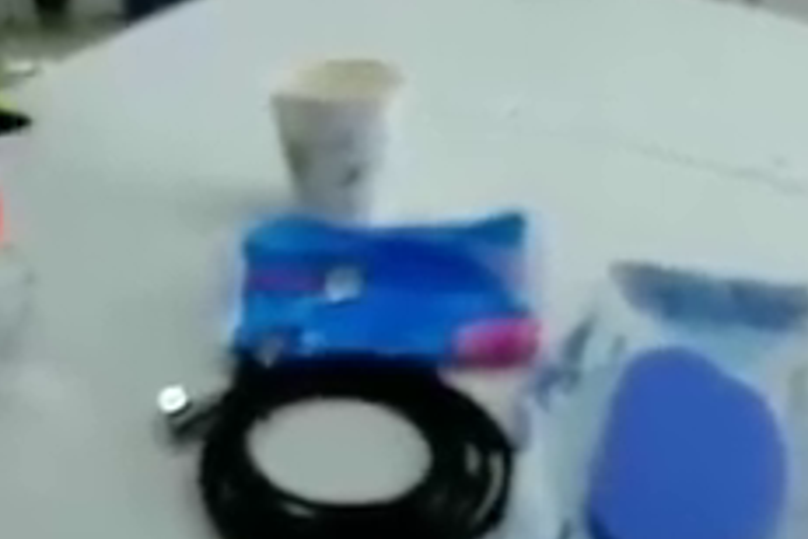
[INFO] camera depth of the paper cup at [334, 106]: 34.7 cm.
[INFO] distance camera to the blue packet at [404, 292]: 32.8 cm.
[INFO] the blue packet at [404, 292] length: 12.6 cm.
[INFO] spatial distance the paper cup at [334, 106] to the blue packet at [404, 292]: 9.9 cm.
